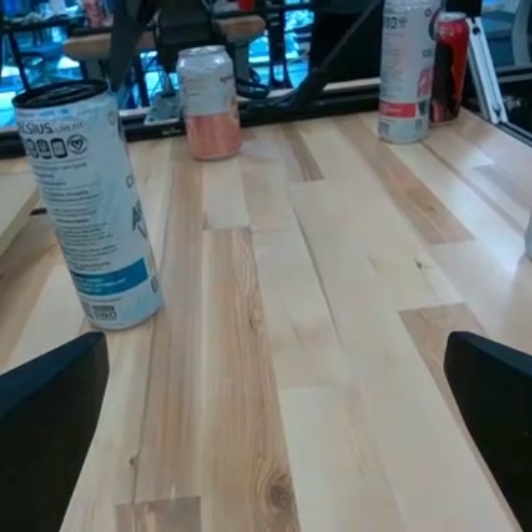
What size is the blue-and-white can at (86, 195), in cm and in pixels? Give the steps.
Physical size ≈ 15.8 cm
Opposite edges: (60, 82), (117, 330)
Apparent size = √((117 - 60)² + (330 - 82)²) = 254 px
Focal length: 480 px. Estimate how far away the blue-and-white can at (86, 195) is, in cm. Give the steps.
Depth = focal length × physical size / apparent size = 480 × 15.8 / 254 = 29.9 cm
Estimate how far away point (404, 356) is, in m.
0.281
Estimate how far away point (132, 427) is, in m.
0.259
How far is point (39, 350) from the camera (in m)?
0.321
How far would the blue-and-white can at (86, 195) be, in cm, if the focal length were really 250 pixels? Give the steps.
Depth = focal length × physical size / apparent size = 250 × 15.8 / 254 = 15.6 cm
